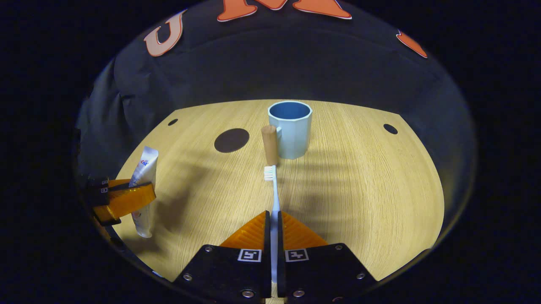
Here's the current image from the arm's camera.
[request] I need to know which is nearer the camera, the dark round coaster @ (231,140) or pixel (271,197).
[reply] Pixel (271,197) is the nearer one.
